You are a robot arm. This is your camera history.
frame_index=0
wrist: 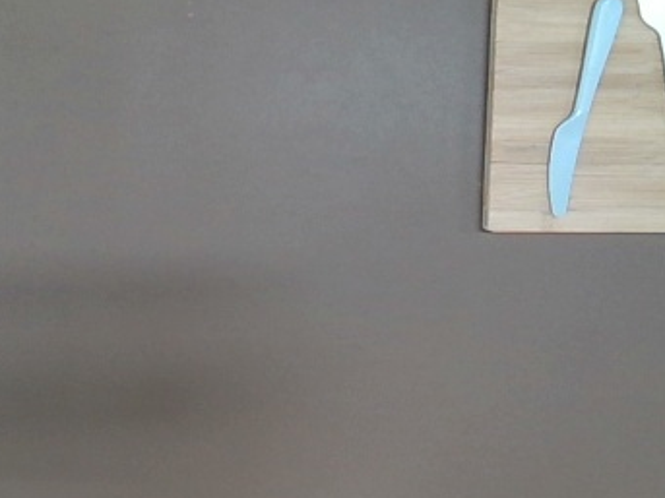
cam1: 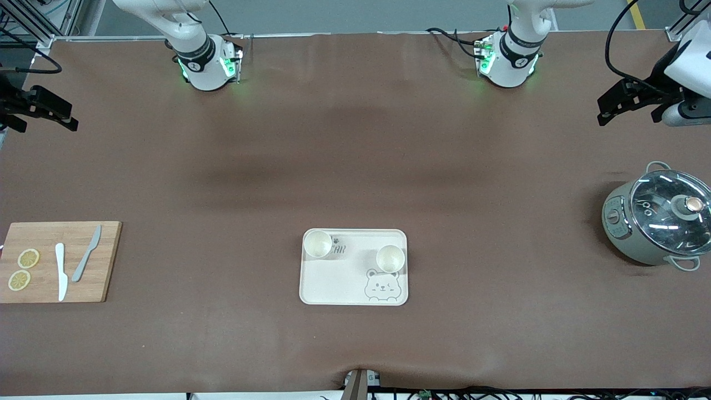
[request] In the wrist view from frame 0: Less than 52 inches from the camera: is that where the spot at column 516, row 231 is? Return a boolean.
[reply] True
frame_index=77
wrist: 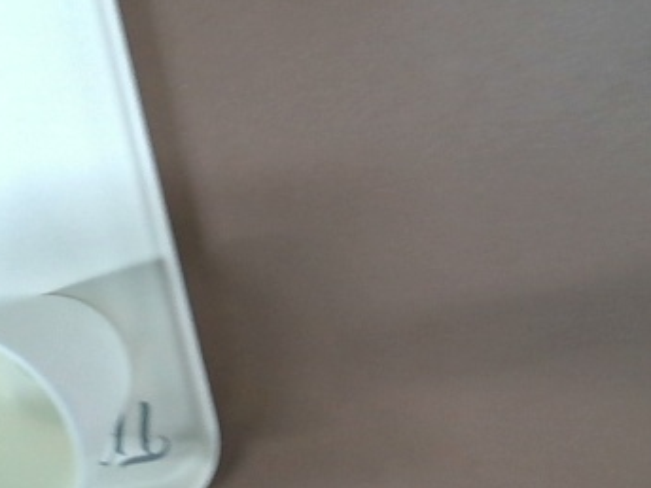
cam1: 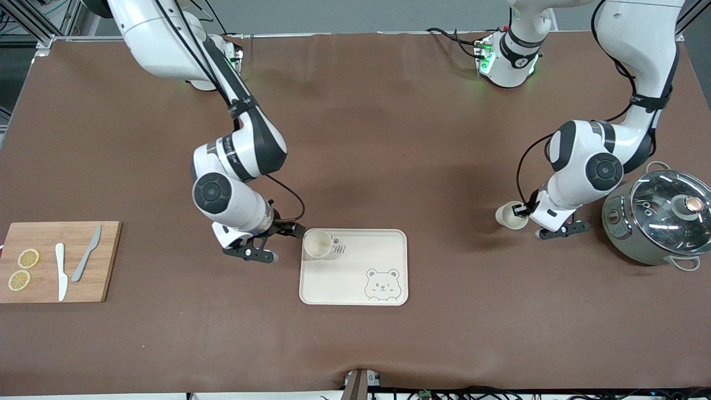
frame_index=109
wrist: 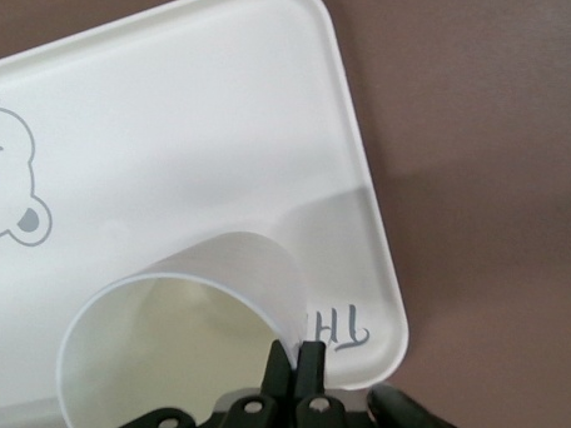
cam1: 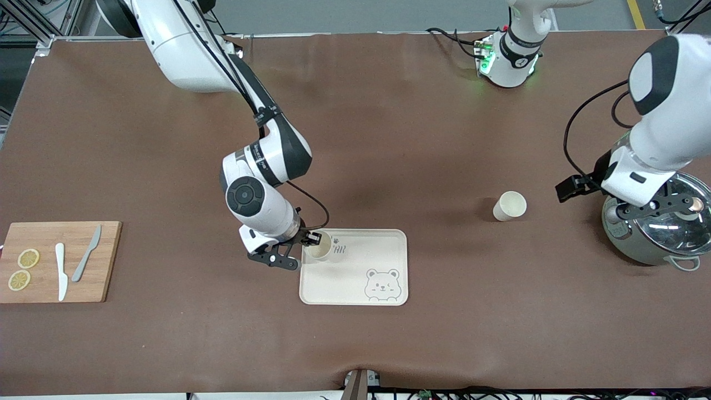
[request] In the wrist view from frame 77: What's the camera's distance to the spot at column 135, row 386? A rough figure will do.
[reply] Roughly 11 inches.
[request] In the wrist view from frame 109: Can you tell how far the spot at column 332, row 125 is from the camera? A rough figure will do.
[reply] Roughly 10 inches.
